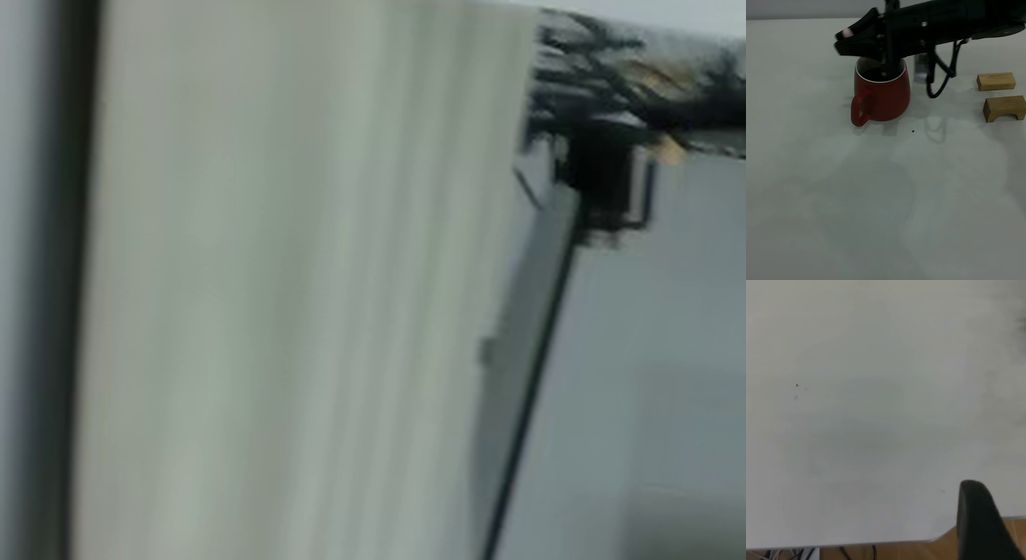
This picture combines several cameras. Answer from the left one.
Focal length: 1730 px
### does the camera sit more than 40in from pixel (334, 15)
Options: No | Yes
No

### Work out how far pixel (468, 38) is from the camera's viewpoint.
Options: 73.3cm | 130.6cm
73.3cm

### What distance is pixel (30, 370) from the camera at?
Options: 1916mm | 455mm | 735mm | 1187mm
735mm

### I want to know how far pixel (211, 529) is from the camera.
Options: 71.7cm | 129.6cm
71.7cm

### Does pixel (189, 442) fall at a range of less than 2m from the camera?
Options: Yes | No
Yes

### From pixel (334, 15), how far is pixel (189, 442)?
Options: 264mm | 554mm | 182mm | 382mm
182mm

